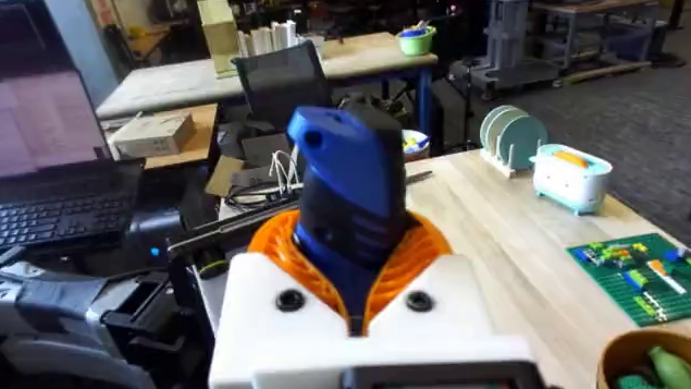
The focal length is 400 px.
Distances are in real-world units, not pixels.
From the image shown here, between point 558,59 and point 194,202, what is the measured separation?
3845 millimetres

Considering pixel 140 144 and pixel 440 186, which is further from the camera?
pixel 140 144

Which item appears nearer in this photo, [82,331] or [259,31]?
[82,331]

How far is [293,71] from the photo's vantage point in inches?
79.02

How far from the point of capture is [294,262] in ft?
0.448

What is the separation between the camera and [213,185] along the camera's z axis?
1125 millimetres

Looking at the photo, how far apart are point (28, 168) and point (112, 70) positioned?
2124mm

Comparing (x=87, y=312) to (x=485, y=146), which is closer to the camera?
(x=87, y=312)

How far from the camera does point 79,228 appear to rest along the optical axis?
849 millimetres

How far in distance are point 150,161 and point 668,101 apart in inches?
150.66

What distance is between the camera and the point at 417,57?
2238 mm

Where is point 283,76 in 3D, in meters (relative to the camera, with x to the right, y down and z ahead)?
(-0.309, -0.588, 1.981)

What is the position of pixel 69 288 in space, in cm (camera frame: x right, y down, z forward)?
(-27.0, 9.2, 39.3)

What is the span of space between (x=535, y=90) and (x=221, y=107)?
2.932 m

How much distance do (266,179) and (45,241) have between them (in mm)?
463

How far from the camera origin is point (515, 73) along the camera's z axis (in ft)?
12.218

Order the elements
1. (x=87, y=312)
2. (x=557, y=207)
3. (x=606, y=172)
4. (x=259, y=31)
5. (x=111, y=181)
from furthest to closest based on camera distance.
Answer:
(x=259, y=31)
(x=111, y=181)
(x=557, y=207)
(x=606, y=172)
(x=87, y=312)

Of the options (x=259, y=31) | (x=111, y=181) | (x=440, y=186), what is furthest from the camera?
(x=259, y=31)

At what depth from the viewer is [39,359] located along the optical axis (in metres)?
0.426

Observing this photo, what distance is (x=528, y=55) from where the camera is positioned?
417.3 centimetres

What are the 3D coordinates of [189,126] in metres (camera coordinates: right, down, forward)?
(-0.589, -0.257, 1.511)

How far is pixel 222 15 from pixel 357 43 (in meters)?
0.882

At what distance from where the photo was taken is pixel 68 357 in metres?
0.416
